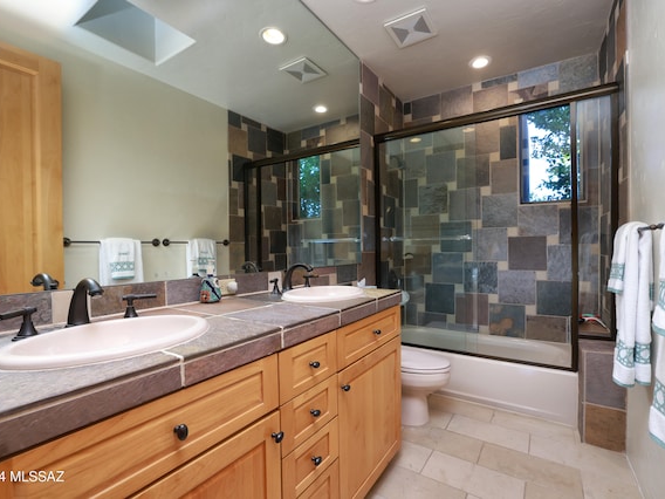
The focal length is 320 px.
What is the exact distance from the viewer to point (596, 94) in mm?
1891

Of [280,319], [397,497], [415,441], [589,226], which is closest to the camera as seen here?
[280,319]

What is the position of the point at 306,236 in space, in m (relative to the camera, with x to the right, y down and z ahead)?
(-0.16, -0.08, 2.02)

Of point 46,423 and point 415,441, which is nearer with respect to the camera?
point 46,423

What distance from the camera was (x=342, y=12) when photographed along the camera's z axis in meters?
1.94

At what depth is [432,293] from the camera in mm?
2860

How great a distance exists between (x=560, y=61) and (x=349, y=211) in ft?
6.68

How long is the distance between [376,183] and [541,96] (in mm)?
1493

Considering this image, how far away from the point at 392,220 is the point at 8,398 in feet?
8.57

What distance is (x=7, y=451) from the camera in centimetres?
46

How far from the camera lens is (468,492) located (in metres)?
1.48

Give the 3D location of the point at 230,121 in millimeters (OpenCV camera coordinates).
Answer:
(-488, -613, 1546)

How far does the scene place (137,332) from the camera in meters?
1.03

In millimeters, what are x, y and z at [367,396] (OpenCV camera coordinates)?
(149, 626, 1365)

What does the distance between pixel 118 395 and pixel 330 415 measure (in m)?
0.76

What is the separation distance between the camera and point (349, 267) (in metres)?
2.32

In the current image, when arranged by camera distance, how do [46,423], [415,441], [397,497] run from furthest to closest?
[415,441] → [397,497] → [46,423]

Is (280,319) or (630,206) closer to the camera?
(280,319)

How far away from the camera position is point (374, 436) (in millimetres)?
1424

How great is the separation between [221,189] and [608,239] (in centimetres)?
235

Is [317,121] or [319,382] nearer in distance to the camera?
[319,382]

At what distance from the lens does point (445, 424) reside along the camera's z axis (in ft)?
6.71

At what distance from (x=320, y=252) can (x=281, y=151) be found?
26.5 inches
